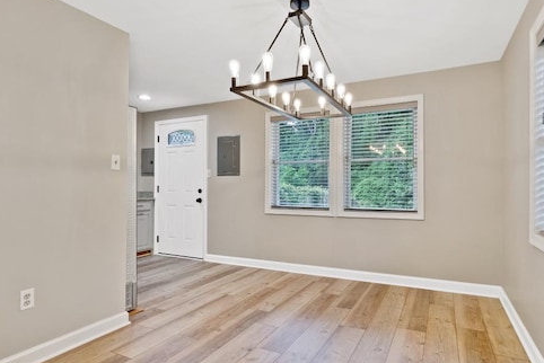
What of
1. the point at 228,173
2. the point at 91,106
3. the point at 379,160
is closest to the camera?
the point at 91,106

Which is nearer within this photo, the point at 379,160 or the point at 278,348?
the point at 278,348

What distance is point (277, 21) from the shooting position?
8.43 ft

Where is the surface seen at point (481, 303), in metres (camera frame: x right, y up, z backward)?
(2.02, -1.18, -2.89)

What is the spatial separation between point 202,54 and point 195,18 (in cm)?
69

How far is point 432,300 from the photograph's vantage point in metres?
3.02

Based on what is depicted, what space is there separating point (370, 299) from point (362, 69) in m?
2.43

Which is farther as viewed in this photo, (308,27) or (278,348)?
(308,27)

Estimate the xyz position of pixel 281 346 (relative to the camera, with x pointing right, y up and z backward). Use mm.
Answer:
(75, -1168, -2241)

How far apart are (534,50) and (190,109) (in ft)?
14.7

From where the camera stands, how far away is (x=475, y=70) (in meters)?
3.20

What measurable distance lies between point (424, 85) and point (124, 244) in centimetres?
340

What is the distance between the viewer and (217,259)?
485 cm

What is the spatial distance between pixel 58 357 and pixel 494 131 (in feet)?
13.5

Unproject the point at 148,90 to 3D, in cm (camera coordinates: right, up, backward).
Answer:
(-164, 122, -453)

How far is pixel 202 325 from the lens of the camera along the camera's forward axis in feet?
8.65

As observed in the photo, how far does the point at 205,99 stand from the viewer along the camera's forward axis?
16.1 feet

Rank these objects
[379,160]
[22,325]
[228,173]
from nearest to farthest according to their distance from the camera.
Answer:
[22,325] → [379,160] → [228,173]

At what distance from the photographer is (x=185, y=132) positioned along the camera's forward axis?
534cm

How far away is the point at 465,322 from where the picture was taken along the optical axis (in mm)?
2497

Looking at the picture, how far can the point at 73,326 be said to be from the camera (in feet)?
7.88

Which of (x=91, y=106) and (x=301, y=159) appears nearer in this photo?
(x=91, y=106)

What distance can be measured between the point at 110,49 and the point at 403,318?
10.8ft
